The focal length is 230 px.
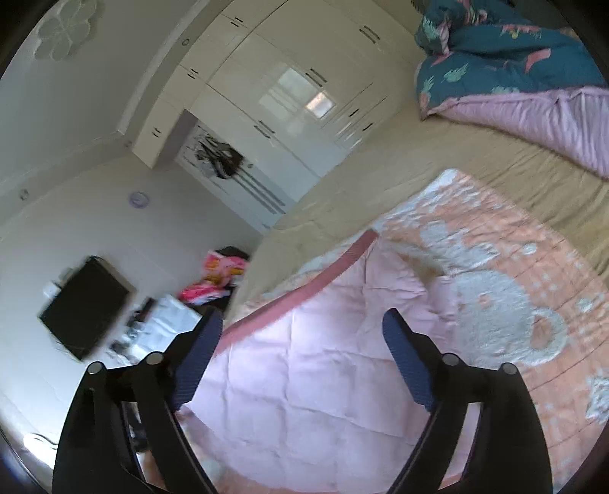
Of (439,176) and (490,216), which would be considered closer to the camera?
(490,216)

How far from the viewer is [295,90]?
201.9cm

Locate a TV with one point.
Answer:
[84, 308]

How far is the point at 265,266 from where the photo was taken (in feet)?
4.027

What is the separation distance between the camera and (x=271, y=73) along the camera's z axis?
1917mm

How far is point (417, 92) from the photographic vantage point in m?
0.830

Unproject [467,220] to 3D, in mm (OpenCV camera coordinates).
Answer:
(316, -57, 365)

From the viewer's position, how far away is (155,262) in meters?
2.023

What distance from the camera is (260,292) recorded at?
101.5cm

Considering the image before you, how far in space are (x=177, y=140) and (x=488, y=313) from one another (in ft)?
11.643

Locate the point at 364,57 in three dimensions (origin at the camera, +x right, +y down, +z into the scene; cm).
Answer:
(62.0, -195.5, 171.8)

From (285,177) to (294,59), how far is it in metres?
1.371

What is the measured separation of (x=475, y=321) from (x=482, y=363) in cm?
6.6

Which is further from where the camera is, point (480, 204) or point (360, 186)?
point (360, 186)

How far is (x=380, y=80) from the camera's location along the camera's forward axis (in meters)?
1.837

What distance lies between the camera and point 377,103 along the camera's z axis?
1.989 m

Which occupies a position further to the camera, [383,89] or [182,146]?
[182,146]

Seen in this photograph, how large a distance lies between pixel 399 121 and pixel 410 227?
3.429 ft
